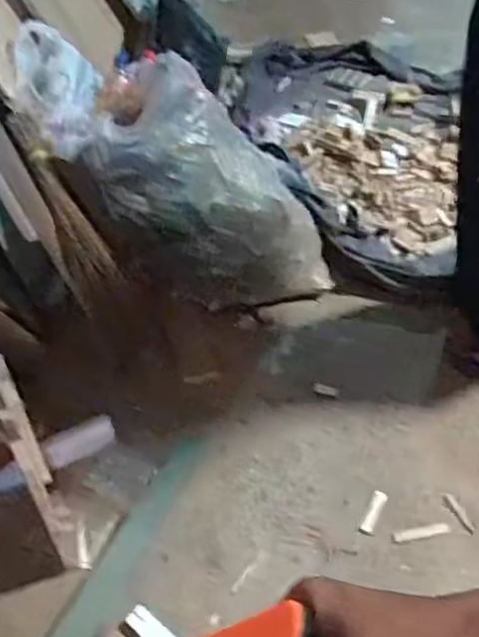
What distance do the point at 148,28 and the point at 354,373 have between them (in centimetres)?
132.2

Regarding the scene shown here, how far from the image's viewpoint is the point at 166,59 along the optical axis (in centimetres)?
154.2

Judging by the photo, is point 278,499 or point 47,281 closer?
point 278,499

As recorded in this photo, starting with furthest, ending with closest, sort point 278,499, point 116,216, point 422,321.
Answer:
1. point 422,321
2. point 116,216
3. point 278,499

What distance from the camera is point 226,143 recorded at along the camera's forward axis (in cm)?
157.8

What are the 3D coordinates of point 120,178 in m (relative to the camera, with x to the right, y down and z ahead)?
(-0.259, -0.302, 1.507)

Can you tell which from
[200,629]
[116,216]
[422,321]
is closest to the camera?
[200,629]

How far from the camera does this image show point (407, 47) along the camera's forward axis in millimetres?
2631

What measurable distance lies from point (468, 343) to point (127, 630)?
3.346ft

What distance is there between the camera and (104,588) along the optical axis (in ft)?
4.03

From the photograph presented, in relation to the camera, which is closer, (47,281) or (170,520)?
(170,520)

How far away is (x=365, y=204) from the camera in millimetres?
1951

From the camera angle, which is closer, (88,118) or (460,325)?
(88,118)

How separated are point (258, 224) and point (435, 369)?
545 mm

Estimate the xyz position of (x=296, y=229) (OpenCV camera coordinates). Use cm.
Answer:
(13.4, -21.2, 167.5)

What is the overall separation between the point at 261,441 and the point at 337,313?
42.9 cm

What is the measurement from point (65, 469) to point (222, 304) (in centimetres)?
55.3

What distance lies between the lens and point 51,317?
1615 millimetres

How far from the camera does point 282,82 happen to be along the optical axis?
2440 mm

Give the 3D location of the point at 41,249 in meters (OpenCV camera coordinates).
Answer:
(-0.446, -0.155, 1.546)

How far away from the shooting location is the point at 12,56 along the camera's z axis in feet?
5.21

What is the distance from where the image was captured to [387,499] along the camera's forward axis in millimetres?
1355

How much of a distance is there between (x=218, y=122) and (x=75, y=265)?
0.46 metres
